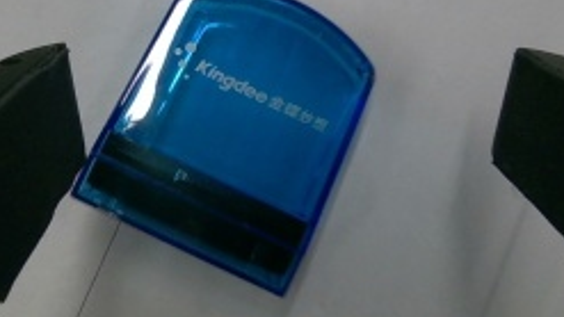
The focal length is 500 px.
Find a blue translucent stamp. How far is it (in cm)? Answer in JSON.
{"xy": [220, 149], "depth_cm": 10.7}
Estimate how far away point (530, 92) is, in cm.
8.7
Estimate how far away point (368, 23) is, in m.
0.127
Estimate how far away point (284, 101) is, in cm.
10.9
